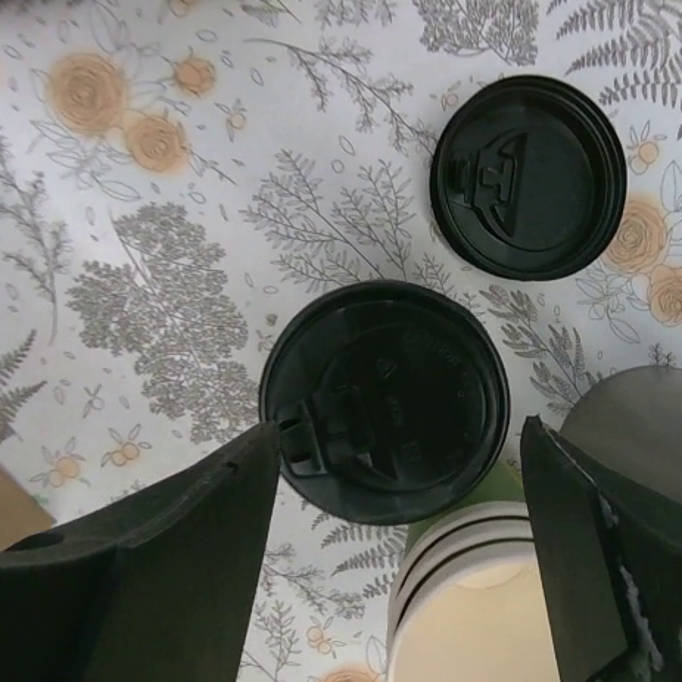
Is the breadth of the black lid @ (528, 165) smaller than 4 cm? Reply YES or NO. NO
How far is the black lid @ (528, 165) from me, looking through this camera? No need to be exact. about 27 cm
